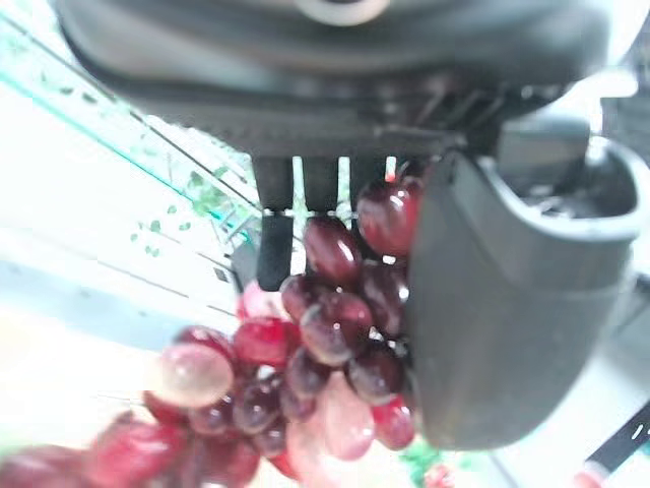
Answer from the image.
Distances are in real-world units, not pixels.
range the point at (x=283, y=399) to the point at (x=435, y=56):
112 millimetres
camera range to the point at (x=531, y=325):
55 millimetres
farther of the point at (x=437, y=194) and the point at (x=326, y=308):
the point at (x=326, y=308)
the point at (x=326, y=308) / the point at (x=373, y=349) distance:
19 millimetres
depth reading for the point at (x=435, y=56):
42 millimetres
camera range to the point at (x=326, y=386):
104 millimetres
